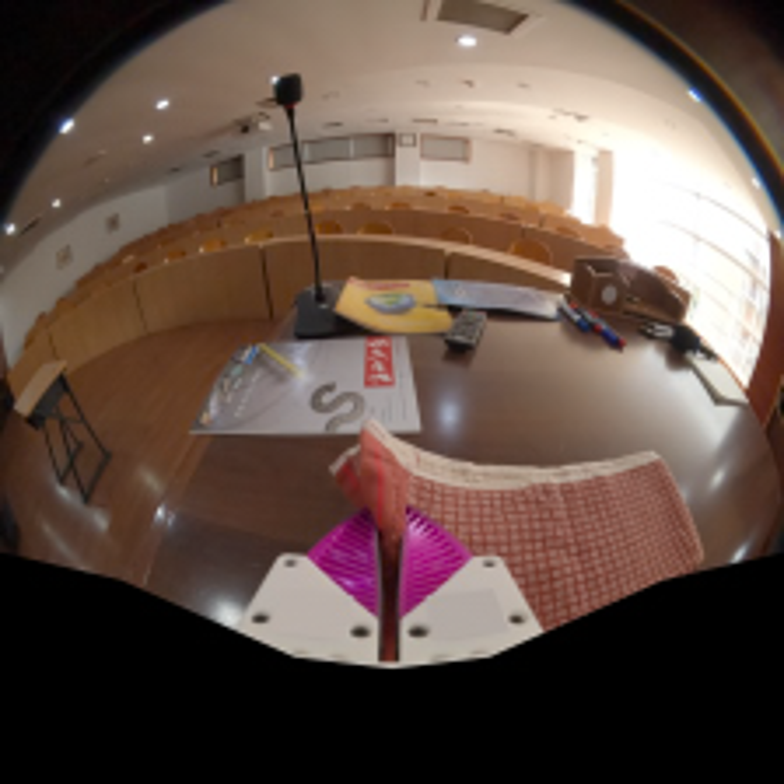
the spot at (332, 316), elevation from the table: 1.9 cm
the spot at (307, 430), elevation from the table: 0.0 cm
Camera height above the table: 23.7 cm
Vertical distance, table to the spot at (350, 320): 1.8 cm
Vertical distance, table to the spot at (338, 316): 2.0 cm
